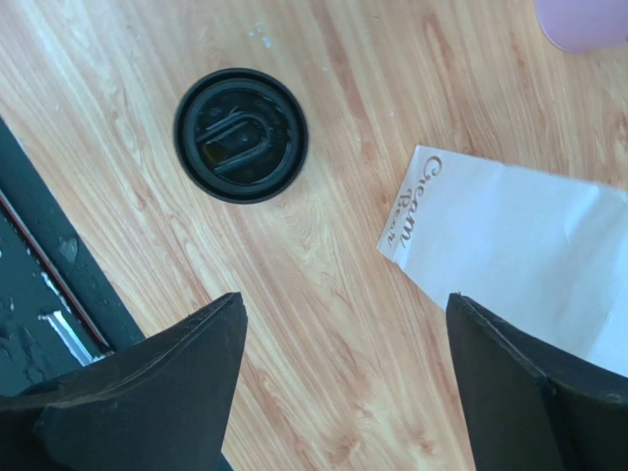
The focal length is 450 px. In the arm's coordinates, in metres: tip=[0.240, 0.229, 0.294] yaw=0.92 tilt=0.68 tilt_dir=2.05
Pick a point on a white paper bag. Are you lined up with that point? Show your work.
White paper bag: pixel (580, 252)
Where the gripper would land, going straight down: (248, 188)
Gap right in the image: about 0.138 m
Gap up in the image: about -0.008 m
Image right, in the arm's axes = (cos(yaw), sin(yaw)) = (cos(0.92), sin(0.92)) = (0.606, 0.796)
Image up, in the arm's axes = (-sin(yaw), cos(yaw)) = (-0.796, 0.606)
Move = gap right * image right + gap up * image up = 0.138 * (0.606, 0.796) + (-0.008) * (-0.796, 0.606) = (0.090, 0.105) m
Target = tip + move = (0.240, 0.229) + (0.090, 0.105) = (0.330, 0.334) m
Length of the move = sqrt(0.090^2 + 0.105^2) = 0.138 m
Lined up (within 0.02 m)? 0.138 >= 0.02, so no
